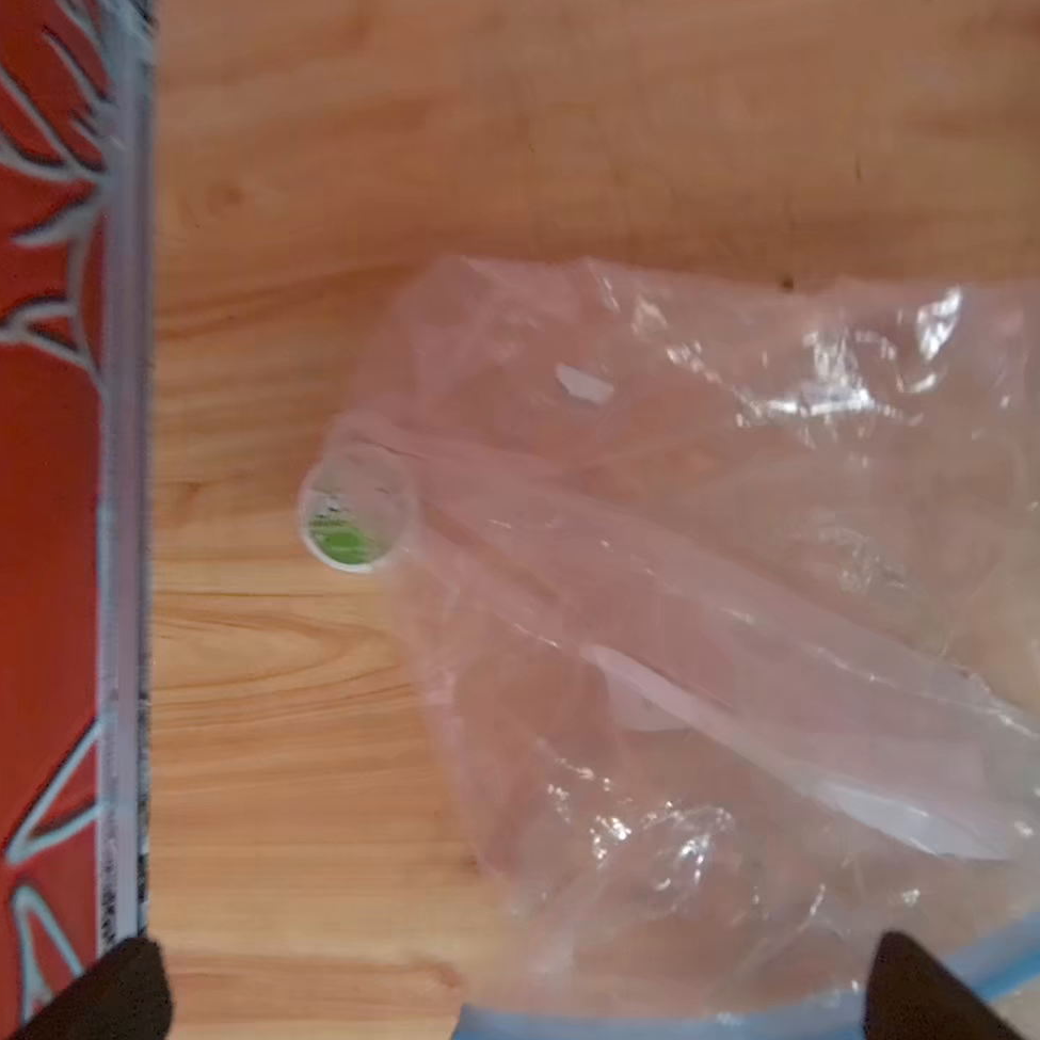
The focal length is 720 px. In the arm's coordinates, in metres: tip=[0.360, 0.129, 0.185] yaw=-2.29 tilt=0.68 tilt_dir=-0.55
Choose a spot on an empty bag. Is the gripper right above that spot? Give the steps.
Empty bag: pixel (745, 613)
Where the gripper would land: (569, 817)
Error right in the picture ≈ 0.064 m
Error up in the picture ≈ 0.067 m
Picture right, in the arm's axes = (cos(yaw), sin(yaw)) = (cos(-2.29), sin(-2.29)) = (-0.659, -0.752)
Picture up, in the arm's axes = (-sin(yaw), cos(yaw)) = (0.752, -0.659)
Move = error right × picture right + error up × picture up = 0.064 × (-0.659, -0.752) + 0.067 × (0.752, -0.659) = (0.008, -0.092) m
Target = tip + move = (0.360, 0.129) + (0.008, -0.092) = (0.368, 0.037) m
Length of the move = √(0.008² + (-0.092)²) = 0.092 m
Lined up (within 0.02 m)? 0.092 ≥ 0.02, so no
